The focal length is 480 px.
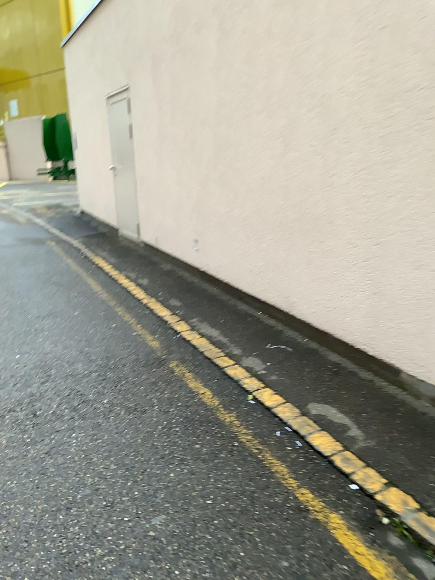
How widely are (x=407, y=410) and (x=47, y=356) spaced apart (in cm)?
236

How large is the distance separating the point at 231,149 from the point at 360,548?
128 inches

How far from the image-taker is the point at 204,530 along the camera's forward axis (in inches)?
73.1

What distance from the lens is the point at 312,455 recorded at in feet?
7.50

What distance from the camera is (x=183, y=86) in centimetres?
490

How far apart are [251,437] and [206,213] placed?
278 centimetres

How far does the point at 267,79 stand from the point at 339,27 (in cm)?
80

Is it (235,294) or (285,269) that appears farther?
(235,294)

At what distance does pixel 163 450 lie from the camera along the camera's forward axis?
2.34m

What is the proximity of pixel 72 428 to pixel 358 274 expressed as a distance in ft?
6.15

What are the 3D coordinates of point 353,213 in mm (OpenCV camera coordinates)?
(836, -431, 2936)

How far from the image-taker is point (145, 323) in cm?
403

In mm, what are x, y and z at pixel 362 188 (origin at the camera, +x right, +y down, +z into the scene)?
(861, -564, 2838)

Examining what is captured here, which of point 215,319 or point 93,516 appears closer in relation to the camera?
point 93,516

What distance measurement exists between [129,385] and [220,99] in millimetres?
2644

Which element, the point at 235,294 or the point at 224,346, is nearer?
the point at 224,346

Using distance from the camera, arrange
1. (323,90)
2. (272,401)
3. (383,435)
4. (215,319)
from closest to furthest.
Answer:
(383,435), (272,401), (323,90), (215,319)

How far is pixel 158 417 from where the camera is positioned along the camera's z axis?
2639 millimetres

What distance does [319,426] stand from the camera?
2494 mm

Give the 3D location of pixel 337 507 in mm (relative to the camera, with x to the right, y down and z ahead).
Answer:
(499, 923, 1983)

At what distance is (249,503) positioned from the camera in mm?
2002

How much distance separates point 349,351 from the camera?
3189 millimetres

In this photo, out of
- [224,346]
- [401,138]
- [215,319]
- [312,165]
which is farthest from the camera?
[215,319]
